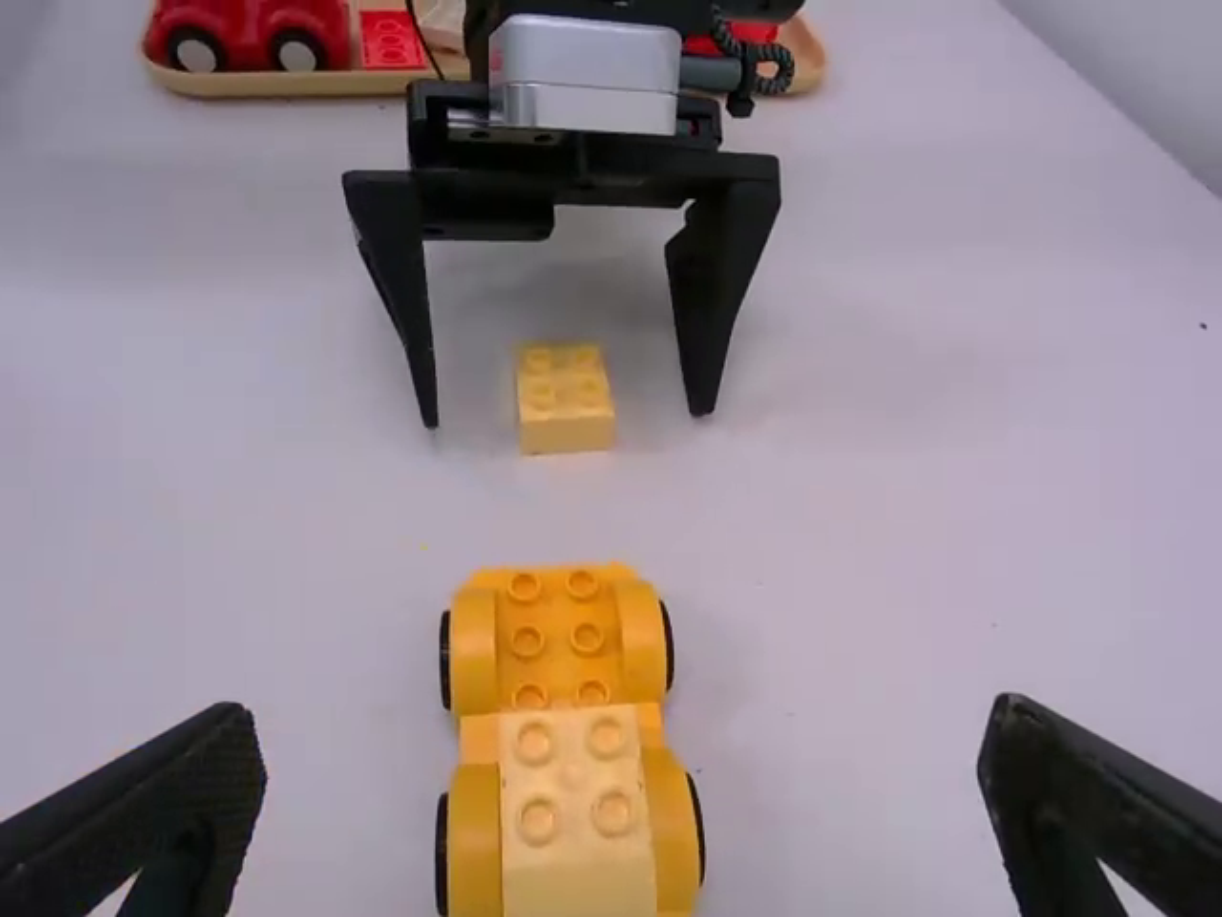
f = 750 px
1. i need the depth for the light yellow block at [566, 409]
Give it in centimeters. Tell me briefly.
From the lens, the light yellow block at [566, 409] is about 25.3 cm away.
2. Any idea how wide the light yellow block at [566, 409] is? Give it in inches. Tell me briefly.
The breadth of the light yellow block at [566, 409] is about 1.3 in.
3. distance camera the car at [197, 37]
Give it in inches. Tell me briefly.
Seen from the camera, the car at [197, 37] lies at a depth of 14.1 in.
